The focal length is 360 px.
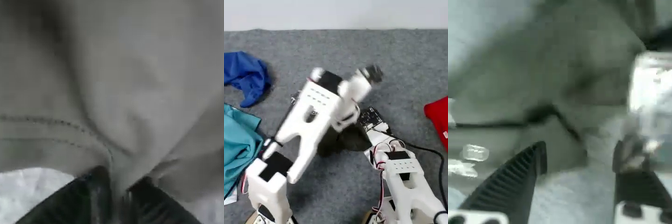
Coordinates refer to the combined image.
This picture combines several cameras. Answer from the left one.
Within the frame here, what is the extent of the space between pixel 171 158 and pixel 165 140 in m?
0.010

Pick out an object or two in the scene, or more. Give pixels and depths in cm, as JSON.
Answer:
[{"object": "olive shirt", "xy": [116, 48], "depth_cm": 11.2}]

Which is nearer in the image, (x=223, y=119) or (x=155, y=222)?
(x=155, y=222)

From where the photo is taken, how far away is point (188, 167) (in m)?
0.125

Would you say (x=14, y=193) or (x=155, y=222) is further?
(x=14, y=193)

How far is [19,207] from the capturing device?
122 mm

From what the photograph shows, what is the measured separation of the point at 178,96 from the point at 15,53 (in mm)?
52

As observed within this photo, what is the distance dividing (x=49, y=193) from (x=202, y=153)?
5.3 centimetres

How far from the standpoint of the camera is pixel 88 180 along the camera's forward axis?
113mm

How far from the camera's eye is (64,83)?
114 millimetres

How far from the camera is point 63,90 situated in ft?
0.376

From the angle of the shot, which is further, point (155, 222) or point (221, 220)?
point (221, 220)

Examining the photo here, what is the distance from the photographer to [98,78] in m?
0.112

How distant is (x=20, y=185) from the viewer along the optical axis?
122 millimetres

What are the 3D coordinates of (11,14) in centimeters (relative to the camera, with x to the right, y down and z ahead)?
(-3.0, -2.9, 11.2)

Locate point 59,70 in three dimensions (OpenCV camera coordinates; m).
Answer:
(-0.016, -0.013, 0.114)

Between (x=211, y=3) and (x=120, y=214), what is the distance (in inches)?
2.92

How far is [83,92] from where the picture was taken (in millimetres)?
114
